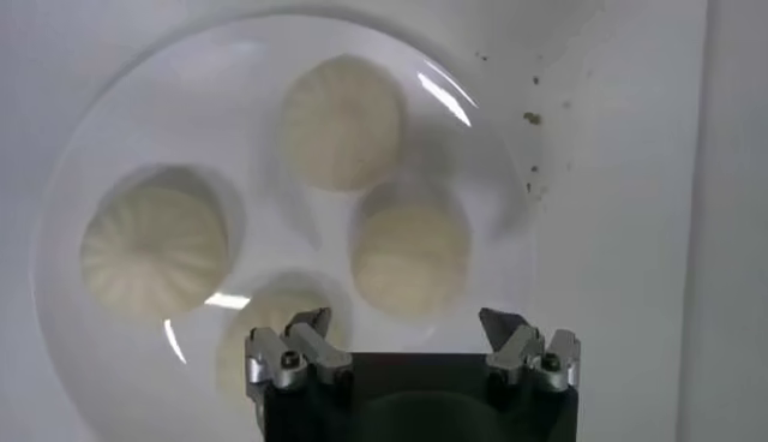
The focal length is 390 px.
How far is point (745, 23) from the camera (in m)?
0.325
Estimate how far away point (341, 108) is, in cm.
26.4
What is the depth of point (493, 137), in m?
0.273
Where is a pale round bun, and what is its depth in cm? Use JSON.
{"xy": [342, 115], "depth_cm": 26.5}
